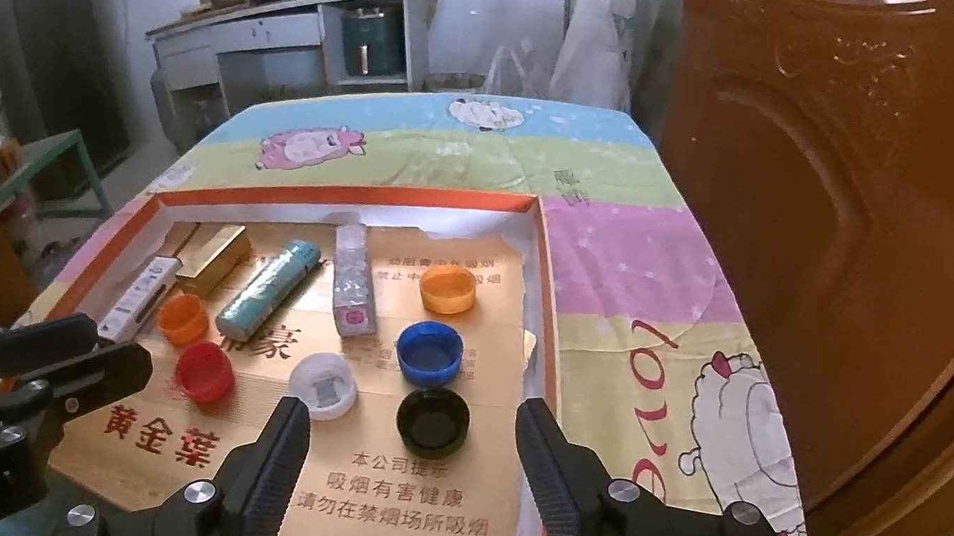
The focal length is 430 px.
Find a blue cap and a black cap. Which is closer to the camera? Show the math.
Blue cap: at (429, 349), depth ≈ 20.4 cm
Black cap: at (433, 419), depth ≈ 17.8 cm
Depths: 17.8 < 20.4
Answer: black cap
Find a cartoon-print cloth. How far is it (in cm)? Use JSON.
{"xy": [663, 381], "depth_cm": 19.6}
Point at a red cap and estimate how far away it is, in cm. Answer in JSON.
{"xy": [203, 371], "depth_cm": 19.7}
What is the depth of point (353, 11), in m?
1.422
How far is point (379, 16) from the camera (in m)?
1.413
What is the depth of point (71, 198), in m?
1.878
